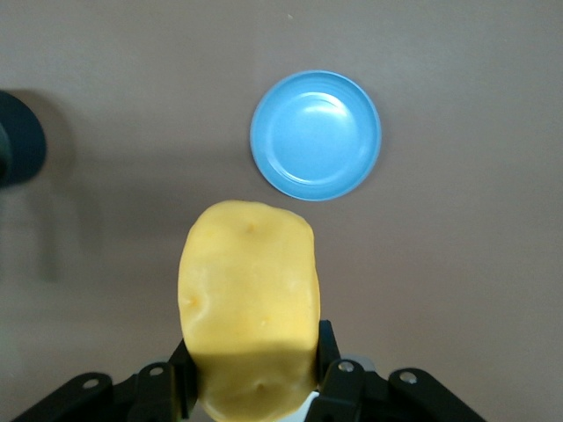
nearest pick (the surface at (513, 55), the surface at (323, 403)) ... the surface at (323, 403)
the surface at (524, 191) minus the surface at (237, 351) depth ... 43.0 cm
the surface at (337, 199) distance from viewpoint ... 57.0 cm
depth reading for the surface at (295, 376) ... 12.2 cm
